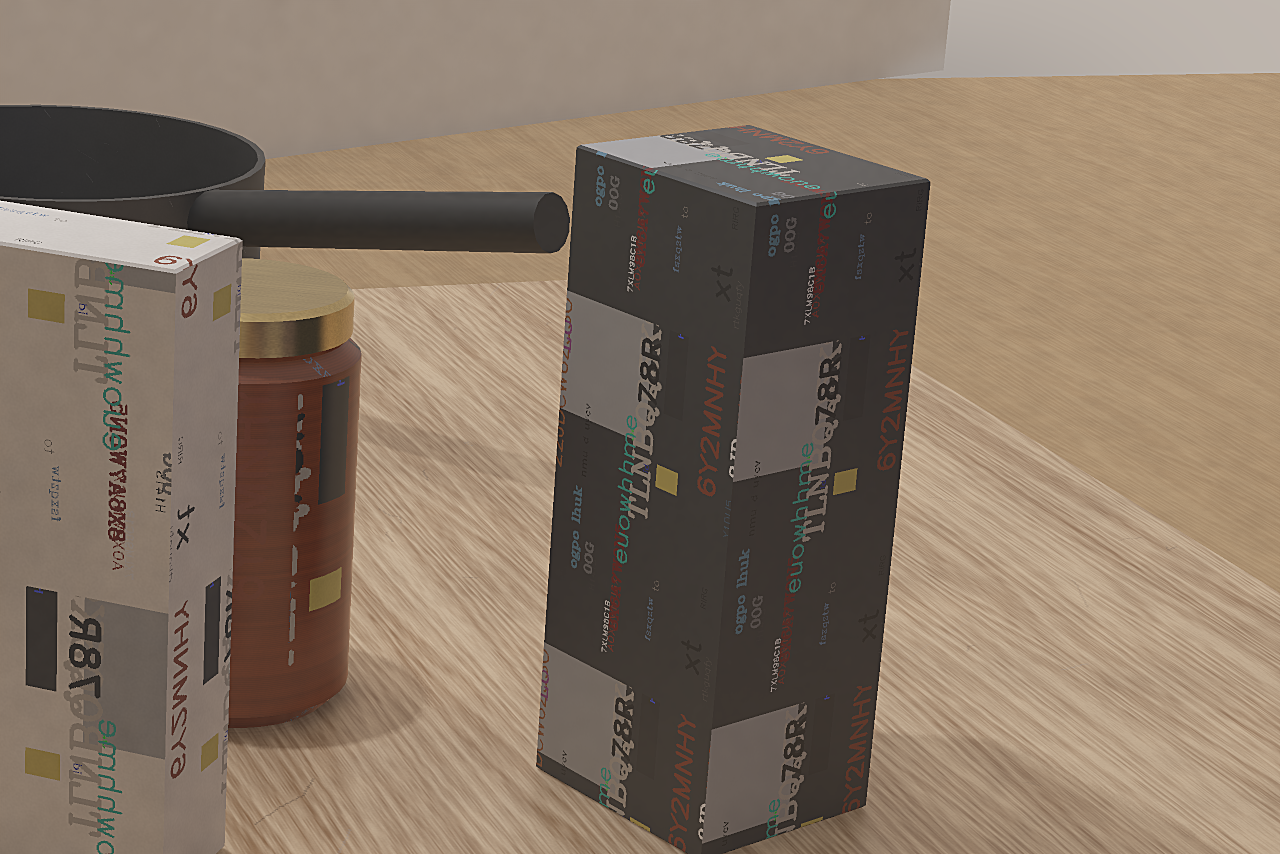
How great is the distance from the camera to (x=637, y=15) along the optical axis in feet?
18.29

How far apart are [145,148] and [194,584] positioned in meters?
0.53

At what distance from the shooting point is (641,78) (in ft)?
18.46

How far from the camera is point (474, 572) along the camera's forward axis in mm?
1032

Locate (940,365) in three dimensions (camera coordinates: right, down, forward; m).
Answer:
(0.425, -0.087, 4.134)

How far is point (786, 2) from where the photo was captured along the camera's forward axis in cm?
585.7

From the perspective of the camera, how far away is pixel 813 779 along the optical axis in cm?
85.1

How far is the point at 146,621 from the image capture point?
758mm

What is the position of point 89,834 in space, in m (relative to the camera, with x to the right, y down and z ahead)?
(-0.147, 0.109, 0.783)

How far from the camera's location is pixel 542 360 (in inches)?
50.51

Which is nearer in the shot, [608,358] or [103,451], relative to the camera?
[103,451]

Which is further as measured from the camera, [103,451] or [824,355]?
[824,355]

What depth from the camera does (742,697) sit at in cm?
82.0

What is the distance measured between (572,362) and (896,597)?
0.24 meters

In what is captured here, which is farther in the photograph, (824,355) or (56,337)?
(824,355)

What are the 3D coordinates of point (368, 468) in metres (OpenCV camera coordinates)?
(-0.105, 0.016, 1.130)

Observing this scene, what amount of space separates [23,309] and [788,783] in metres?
0.26

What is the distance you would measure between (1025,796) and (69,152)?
576mm

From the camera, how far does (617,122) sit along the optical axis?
5.53m

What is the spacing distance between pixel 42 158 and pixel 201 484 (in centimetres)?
54.2

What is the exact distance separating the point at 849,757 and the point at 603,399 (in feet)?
0.43
